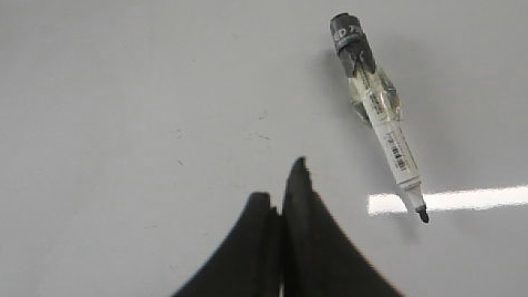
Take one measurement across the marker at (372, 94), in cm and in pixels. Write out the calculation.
Physical size ≈ 11.4 cm
Edges: (332, 19), (420, 184)
Size in the image = √((420 − 332)² + (184 − 19)²) = 187 px
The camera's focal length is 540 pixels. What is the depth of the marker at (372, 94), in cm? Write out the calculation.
Depth = focal length × physical size / size in the image = 540 × 11.4 / 187 = 32.9 cm
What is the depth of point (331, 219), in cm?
10.6
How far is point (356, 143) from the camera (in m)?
0.351
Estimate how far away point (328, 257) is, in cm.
9.0
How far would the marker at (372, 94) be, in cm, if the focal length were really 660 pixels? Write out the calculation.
Depth = focal length × physical size / size in the image = 660 × 11.4 / 187 = 40.2 cm
